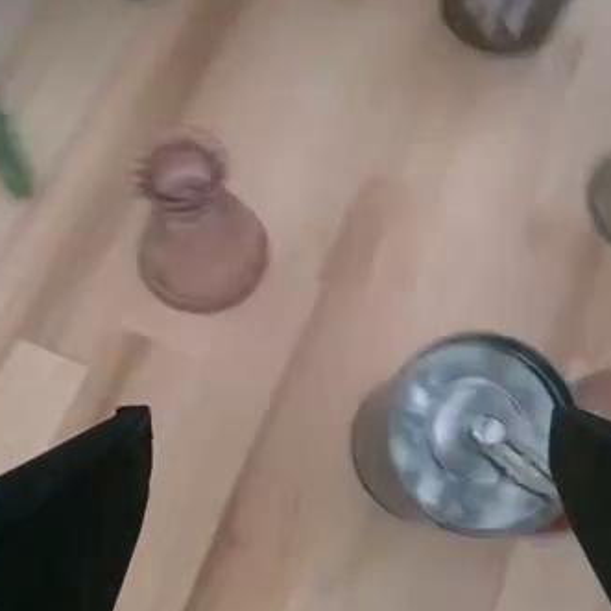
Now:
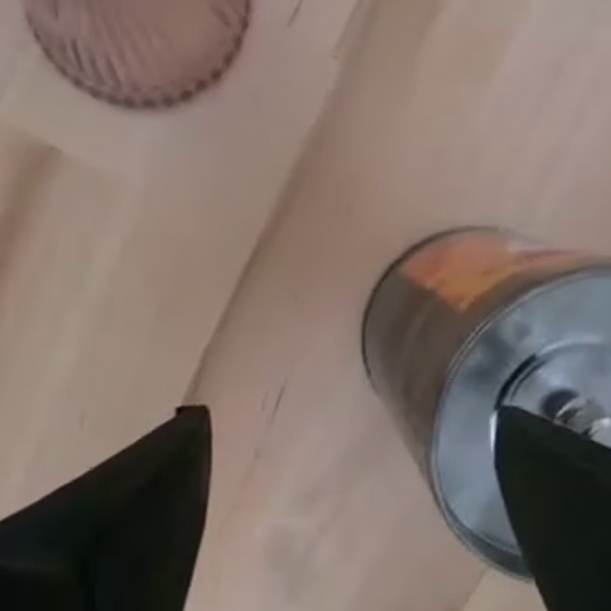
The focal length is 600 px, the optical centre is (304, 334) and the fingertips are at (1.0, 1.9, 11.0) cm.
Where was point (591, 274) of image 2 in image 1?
[459, 344]
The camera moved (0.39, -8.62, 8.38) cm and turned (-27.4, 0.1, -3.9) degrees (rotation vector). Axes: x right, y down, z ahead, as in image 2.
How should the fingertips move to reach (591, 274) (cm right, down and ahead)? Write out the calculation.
Same point in image 1: (459, 344)
Lens distortion: small
Without the rotation = (459, 344) rotated by (27.4, -0.1, 3.9) degrees = (485, 48)
Disparity in y = 48 - 274 = -226 px
Pixels from centre = 48 - 334 = -286 px
Depth = (focal length * move down - pixels from centre * move ahead) / disparity = (600 * (-8.62) - (-286) * 8.38) / (-226) = (-5172 - (-2396.68)) / (-226) = -2775.32 / (-226) = 12.3 cm
Right of the camera = (x - centre x) * depth / focal length = (591 - 304) * 12.3 / 600 = 5.9 cm
Down from the camera = (y - centre y) * depth / focal length = (274 - 334) * 12.3 / 600 = -1.2 cm
From the fingertips = (right, down, depth) - fingertips = (5.9, -1.2, 12.3) - (1.0, 1.9, 11.0) = (4.9, -3.1, 1.3) cm
Between the fingers? no
